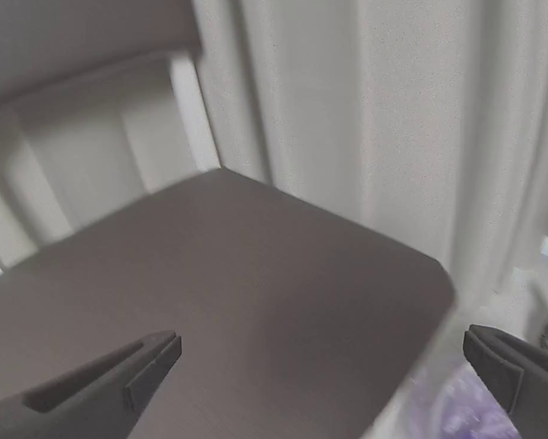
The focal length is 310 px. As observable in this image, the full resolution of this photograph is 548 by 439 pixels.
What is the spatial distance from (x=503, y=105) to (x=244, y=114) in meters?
0.38

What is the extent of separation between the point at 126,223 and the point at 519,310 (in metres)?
0.85

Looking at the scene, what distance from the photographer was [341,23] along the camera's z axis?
308 mm

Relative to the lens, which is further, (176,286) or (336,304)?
(176,286)

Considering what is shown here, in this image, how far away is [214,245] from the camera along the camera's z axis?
0.30m

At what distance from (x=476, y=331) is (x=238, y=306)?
0.584ft

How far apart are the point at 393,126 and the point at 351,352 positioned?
31.9cm

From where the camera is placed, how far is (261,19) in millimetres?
256

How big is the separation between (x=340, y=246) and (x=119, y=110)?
383mm

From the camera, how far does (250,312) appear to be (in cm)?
22.5

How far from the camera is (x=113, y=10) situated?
0.29 m

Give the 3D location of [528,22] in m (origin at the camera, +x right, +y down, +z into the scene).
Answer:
(0.337, -0.259, 0.273)

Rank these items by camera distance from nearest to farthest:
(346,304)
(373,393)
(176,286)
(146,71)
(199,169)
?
(373,393)
(346,304)
(176,286)
(146,71)
(199,169)

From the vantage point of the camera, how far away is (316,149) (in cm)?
36.0

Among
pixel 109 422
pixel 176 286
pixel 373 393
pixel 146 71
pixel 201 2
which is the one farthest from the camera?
pixel 146 71

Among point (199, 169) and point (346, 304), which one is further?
point (199, 169)

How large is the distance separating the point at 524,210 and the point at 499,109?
0.864 ft

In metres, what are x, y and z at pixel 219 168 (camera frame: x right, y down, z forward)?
(-0.083, -0.075, 0.458)

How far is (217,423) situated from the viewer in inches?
6.30

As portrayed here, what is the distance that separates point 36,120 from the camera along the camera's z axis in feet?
1.15

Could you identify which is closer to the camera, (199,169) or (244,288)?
(244,288)

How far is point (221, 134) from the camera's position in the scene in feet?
1.45

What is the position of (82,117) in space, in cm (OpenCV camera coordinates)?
(-27.9, -13.8, 39.3)
